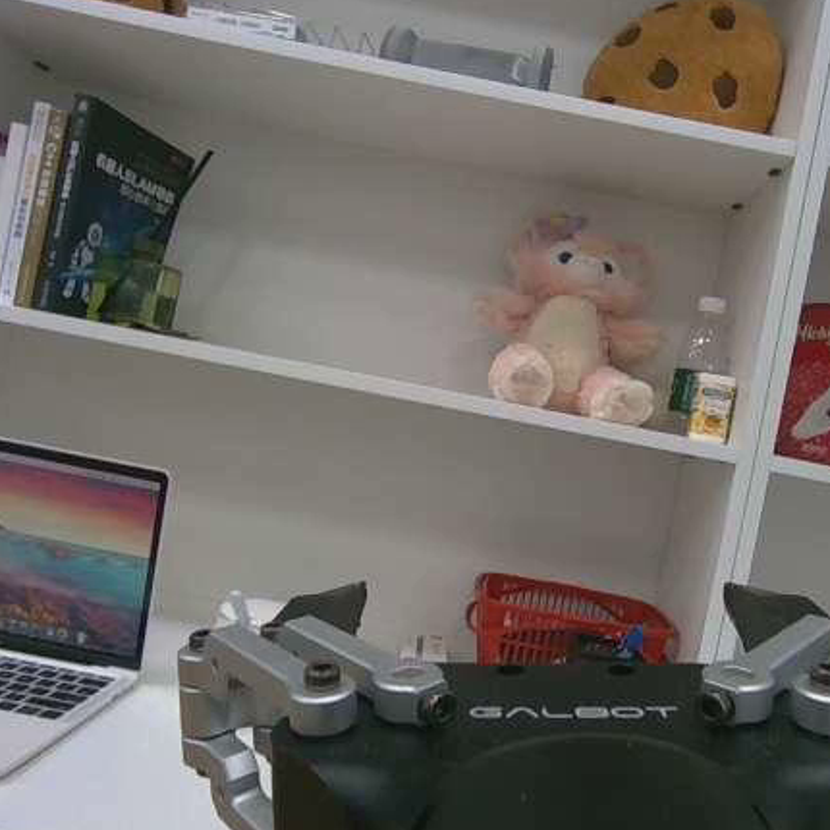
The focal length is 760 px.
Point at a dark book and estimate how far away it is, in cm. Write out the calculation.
Position in the image: (122, 176)
Endpoints: (100, 301), (134, 125)
Size in pixels = sqrt((134 - 100)^2 + (301 - 125)^2) = 179 px
Real size ≈ 22.3 cm
Distance = focal length * real size / size in pixels = 760 * 22.3 / 179 = 94.7 cm
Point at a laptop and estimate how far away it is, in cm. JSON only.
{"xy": [27, 539], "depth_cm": 72.4}
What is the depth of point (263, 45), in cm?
81.2
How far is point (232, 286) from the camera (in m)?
1.054
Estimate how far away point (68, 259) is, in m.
0.877
